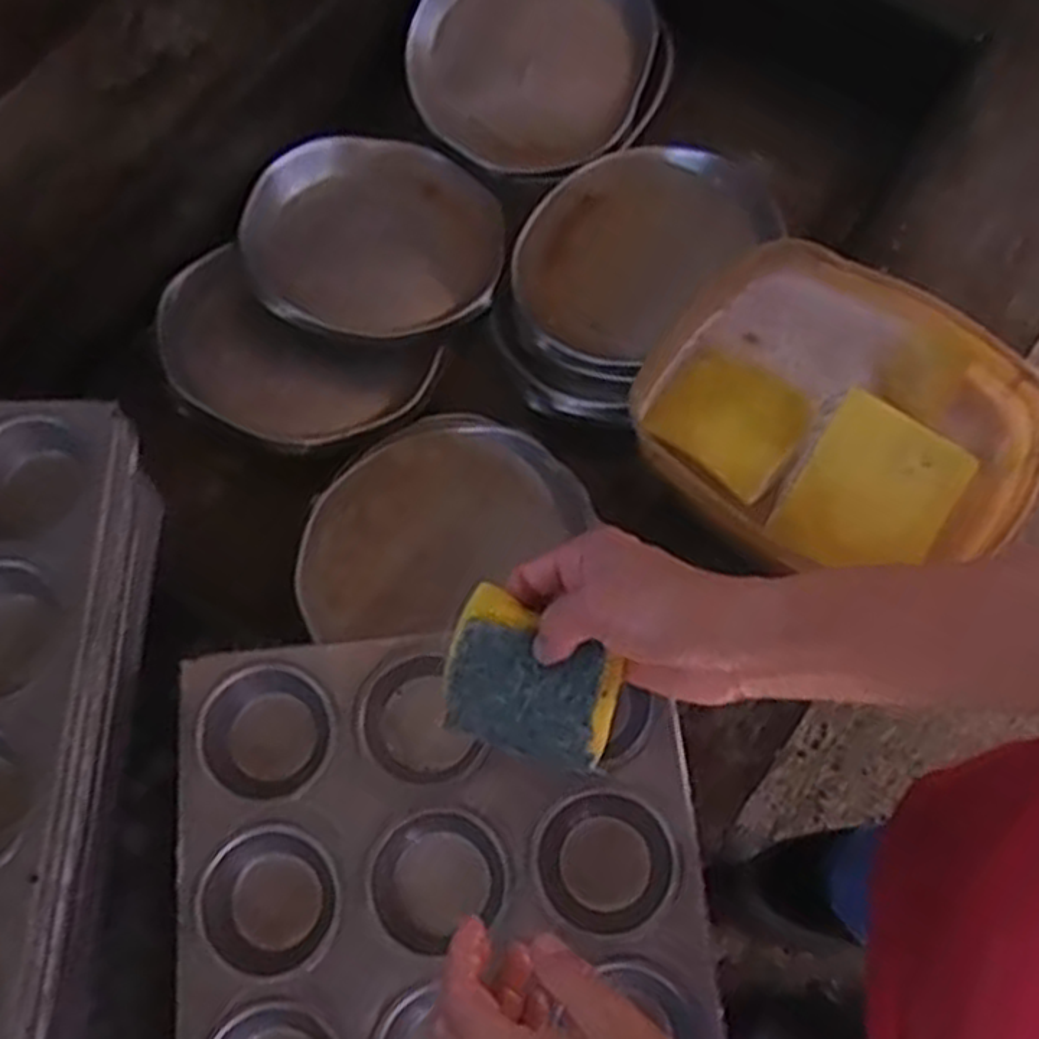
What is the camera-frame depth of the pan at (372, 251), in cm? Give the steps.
Edges: (236, 239), (506, 239)
Actual size across the view ≈ 20.7 cm
Size in pixels = 506 - 236 = 270 px
Focal length ≈ 1000 px
Depth = focal length × actual size / size in pixels = 1000 × 20.7 / 270 = 76.7 cm
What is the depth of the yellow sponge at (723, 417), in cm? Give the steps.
Edges: (666, 382), (785, 468)
Actual size across the view ≈ 8.3 cm
Size in pixels = √((785 - 666)² + (468 - 382)²) = 147 px
Depth = focal length × actual size / size in pixels = 1000 × 8.3 / 147 = 56.5 cm
